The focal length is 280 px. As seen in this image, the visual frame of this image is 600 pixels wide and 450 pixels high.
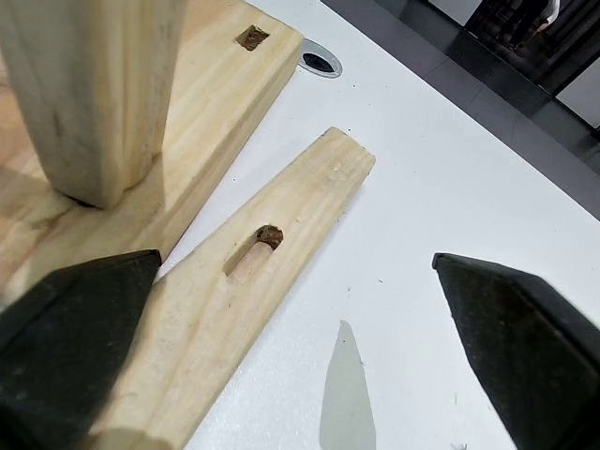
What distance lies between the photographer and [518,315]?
61mm

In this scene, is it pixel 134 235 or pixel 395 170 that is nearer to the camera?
pixel 134 235

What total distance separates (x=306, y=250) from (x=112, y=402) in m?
0.076

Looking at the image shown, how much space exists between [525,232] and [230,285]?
254 mm

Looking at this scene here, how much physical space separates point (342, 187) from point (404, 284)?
0.204 feet

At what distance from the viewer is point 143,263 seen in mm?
88

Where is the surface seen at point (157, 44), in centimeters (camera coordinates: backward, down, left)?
(-7.2, -5.0, 3.6)

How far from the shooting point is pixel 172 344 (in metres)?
0.082

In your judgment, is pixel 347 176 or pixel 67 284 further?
pixel 347 176

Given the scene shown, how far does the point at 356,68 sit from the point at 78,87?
11.10 inches

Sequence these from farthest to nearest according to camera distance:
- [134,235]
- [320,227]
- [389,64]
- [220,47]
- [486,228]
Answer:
1. [389,64]
2. [486,228]
3. [220,47]
4. [320,227]
5. [134,235]

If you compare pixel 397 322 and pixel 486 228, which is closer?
pixel 397 322

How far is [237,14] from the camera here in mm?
195

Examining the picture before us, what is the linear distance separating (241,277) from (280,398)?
46mm

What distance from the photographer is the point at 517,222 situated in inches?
9.40

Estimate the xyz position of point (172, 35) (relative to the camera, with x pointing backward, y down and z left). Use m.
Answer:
(-0.077, -0.056, 0.034)

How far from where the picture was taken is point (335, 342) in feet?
0.397

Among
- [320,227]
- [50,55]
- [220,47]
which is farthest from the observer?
[220,47]

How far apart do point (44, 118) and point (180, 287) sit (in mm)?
56

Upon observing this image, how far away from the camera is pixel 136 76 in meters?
0.070

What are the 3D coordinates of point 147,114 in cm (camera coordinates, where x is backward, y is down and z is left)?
(-8.7, -3.9, 4.6)

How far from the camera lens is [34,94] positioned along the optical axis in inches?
2.45

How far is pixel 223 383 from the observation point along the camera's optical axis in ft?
0.270
